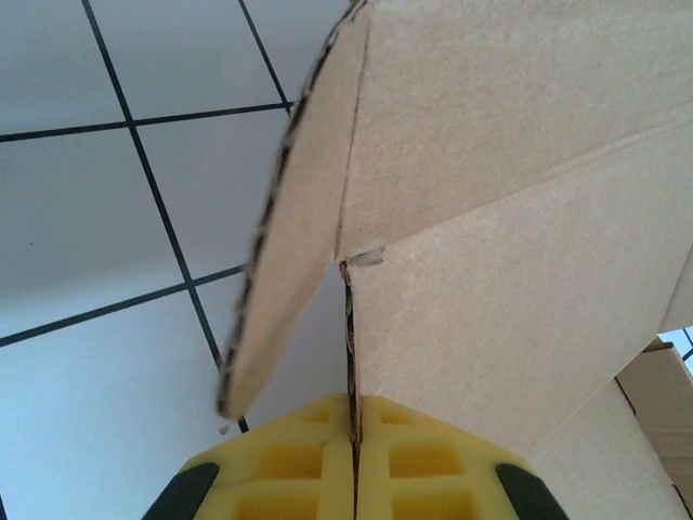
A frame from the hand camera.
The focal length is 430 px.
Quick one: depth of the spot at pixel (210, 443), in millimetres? 209 millimetres
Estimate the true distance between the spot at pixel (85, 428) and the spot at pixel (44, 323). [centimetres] 5.2 centimetres
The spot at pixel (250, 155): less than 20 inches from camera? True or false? true
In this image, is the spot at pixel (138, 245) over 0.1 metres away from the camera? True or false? true
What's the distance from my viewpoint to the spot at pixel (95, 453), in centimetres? 19.0 centimetres
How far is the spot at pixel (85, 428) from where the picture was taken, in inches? 7.5 inches
